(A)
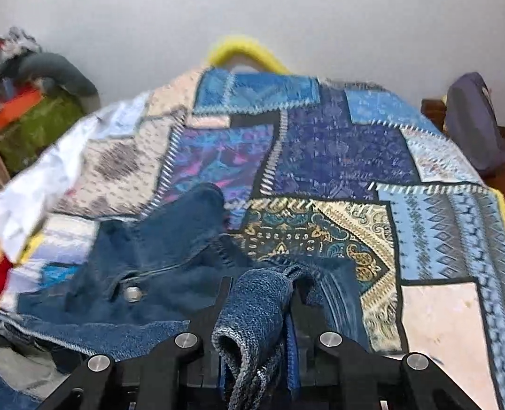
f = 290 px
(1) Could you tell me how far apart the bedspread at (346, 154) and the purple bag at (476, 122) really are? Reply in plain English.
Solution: The straight-line distance between the bedspread at (346, 154) and the purple bag at (476, 122) is 1093 mm.
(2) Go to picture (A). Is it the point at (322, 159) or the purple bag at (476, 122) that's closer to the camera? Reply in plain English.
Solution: Depth-wise, of the point at (322, 159) and the purple bag at (476, 122), the nearer is the point at (322, 159).
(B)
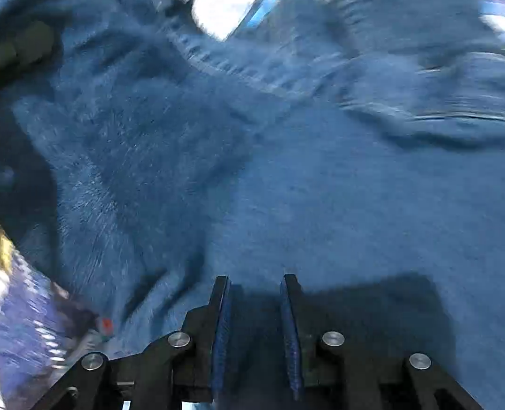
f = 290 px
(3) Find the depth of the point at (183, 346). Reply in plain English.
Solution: Looking through the camera, the point at (183, 346) is about 71 mm away.
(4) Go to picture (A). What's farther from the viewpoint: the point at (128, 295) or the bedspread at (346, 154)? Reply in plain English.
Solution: Seen from the camera, of the point at (128, 295) and the bedspread at (346, 154) the further one is the bedspread at (346, 154).
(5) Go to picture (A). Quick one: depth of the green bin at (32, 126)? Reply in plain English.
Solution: The green bin at (32, 126) is at a depth of 1150 mm.
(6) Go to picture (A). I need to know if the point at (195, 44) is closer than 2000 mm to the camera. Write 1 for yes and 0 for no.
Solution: 1
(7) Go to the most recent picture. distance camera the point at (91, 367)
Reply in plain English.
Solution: The point at (91, 367) appears at a camera distance of 58 mm.
